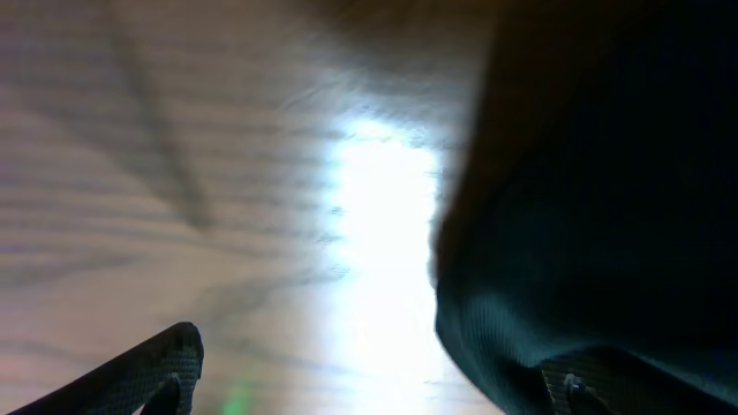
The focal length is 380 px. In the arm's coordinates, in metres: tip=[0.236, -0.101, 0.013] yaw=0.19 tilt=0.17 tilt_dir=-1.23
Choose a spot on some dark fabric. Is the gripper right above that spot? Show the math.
Dark fabric: pixel (595, 264)
Where the gripper would land: (366, 266)
Error right in the picture ≈ 0.064 m
Error up in the picture ≈ 0.010 m
Picture right, in the arm's axes = (cos(yaw), sin(yaw)) = (cos(0.19), sin(0.19)) = (0.982, 0.189)
Picture up, in the arm's axes = (-sin(yaw), cos(yaw)) = (-0.189, 0.982)
Move = error right * picture right + error up * picture up = 0.064 * (0.982, 0.189) + 0.010 * (-0.189, 0.982) = (0.061, 0.022) m
Target = tip + move = (0.236, -0.101) + (0.061, 0.022) = (0.297, -0.079) m
Length of the move = sqrt(0.061^2 + 0.022^2) = 0.065 m
Lined up (within 0.02 m)? 0.065 >= 0.02, so no
